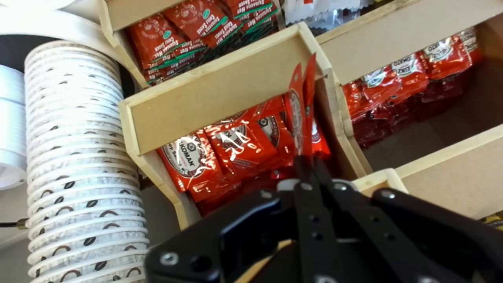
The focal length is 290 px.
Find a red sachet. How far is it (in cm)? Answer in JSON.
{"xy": [448, 59], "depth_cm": 26.3}
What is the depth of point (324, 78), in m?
0.21
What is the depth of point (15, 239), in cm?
47.1
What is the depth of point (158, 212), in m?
0.42
